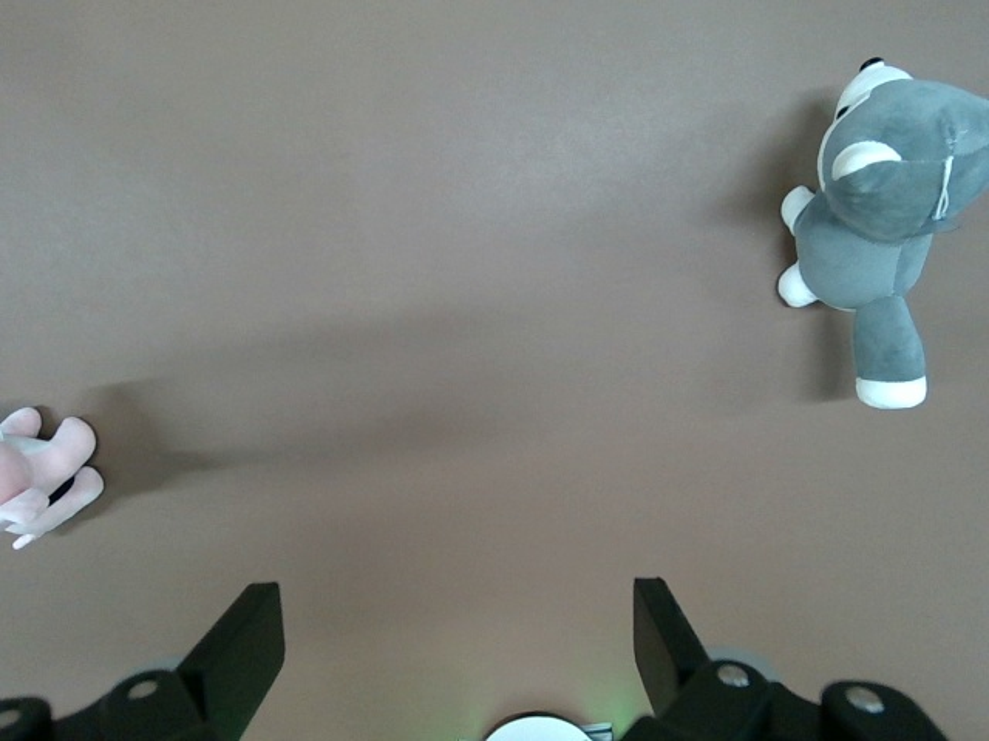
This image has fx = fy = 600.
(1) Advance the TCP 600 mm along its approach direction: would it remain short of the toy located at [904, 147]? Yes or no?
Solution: no
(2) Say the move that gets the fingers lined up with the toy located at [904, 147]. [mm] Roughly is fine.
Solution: 293 mm right and 186 mm up, then it's aligned.
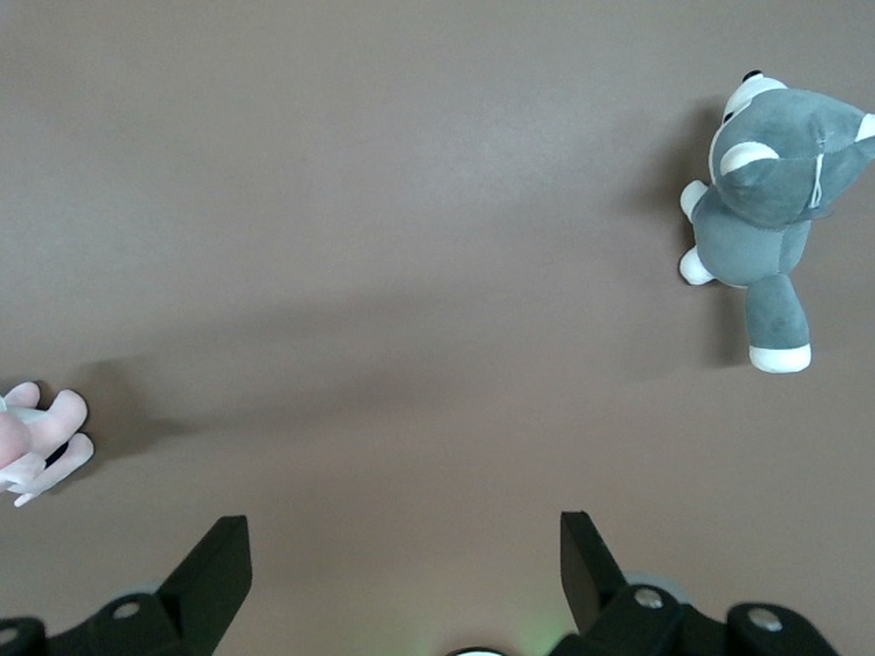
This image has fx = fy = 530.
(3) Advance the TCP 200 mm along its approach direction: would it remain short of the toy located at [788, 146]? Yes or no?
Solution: yes
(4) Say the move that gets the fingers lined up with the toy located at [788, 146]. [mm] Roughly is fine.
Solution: 290 mm right and 175 mm up, then it's aligned.
